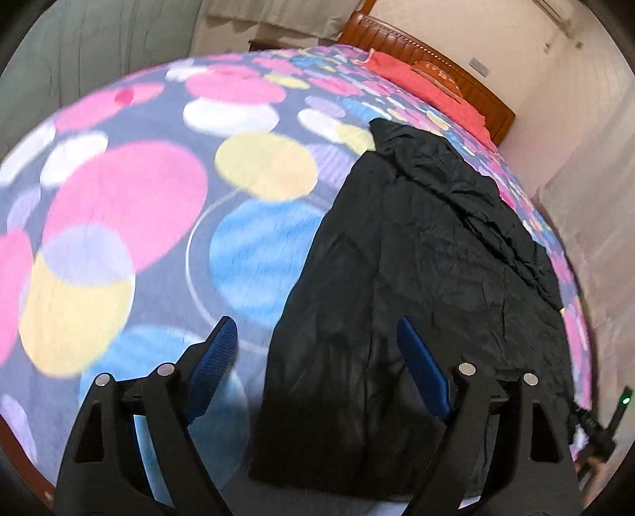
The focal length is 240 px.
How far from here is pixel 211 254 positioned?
0.154m

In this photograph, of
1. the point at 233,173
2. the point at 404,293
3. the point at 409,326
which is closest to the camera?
the point at 409,326

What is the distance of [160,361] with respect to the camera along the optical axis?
0.106 metres

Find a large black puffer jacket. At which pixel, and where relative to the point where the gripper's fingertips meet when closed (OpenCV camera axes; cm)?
(417, 278), offset (7.7, -1.9, 4.7)

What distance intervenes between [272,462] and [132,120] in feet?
1.095

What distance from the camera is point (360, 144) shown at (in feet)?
1.054

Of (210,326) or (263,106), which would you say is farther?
(263,106)

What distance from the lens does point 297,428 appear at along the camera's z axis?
99 mm

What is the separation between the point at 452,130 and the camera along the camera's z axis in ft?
2.684

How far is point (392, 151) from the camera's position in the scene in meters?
0.280

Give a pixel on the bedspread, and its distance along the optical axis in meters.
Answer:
(131, 206), 0.144 meters

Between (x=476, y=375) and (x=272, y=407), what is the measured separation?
0.309 feet

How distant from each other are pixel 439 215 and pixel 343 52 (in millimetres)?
1491

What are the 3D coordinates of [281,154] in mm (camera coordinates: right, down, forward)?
(-37, -107, 237)

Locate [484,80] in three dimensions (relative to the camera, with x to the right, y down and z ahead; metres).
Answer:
(1.263, -1.332, 1.152)

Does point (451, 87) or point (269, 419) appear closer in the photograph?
point (269, 419)

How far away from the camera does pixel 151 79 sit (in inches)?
9.82

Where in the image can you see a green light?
(624, 401)

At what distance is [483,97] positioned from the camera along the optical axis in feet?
3.984

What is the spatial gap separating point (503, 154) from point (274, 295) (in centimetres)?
200.0
